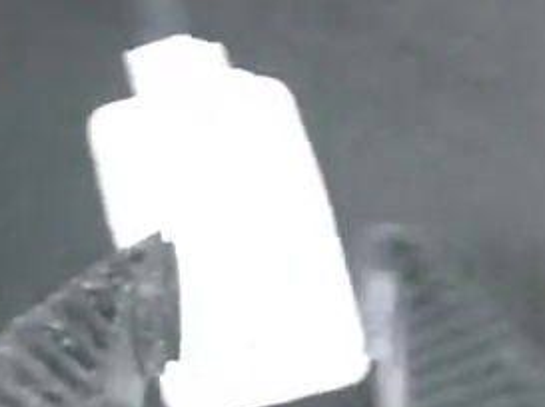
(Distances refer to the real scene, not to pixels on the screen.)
**Question:** How distant is the point at 84,38 from the point at 412,26? Tell me briefly.
**Answer:** Best guess: 0.056 metres.

**Question:** depth of the point at 136,268
Answer in a sentence.
**Answer:** The point at 136,268 sits about 0.120 metres away.

**Question:** From the camera, how far is the point at 390,142? Tell me briefly.
**Answer:** 0.156 metres, roughly.

